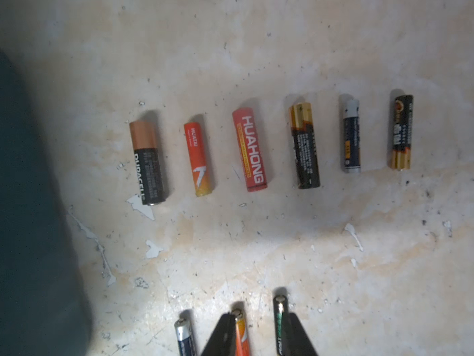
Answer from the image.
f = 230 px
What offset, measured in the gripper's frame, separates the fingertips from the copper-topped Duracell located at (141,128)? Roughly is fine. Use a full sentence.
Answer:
The arm brings its fingertips to the copper-topped Duracell located at (141,128) by translating the gripper 7 cm to the left, 6 cm up and 8 cm forward.
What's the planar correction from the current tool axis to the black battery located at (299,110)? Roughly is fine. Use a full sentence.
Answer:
Before approaching the black battery located at (299,110), the arm must first move 3 cm to the right and 7 cm up.
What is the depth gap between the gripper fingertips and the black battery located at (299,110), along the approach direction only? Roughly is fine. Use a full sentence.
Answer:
The fingertips would draw even with the black battery located at (299,110) after a forward move of 8 cm.
